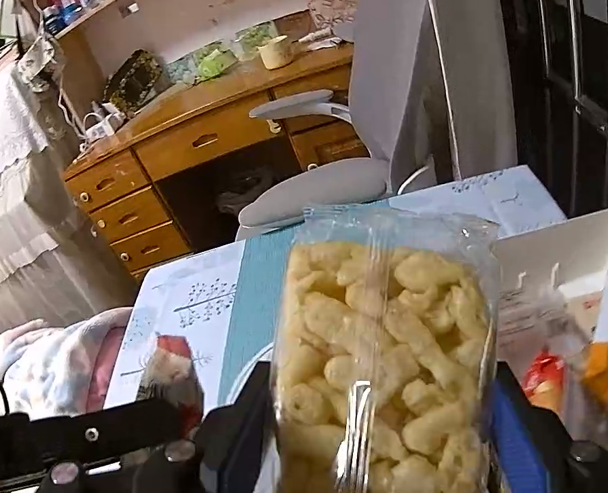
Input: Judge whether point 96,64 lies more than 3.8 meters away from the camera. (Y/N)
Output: N
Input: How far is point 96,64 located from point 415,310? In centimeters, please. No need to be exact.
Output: 194 centimeters
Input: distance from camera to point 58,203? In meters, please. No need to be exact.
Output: 1.41 meters
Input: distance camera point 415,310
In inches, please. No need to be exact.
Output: 4 inches
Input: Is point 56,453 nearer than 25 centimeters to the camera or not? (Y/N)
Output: Y
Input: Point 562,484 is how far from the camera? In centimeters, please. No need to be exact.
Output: 6 centimeters
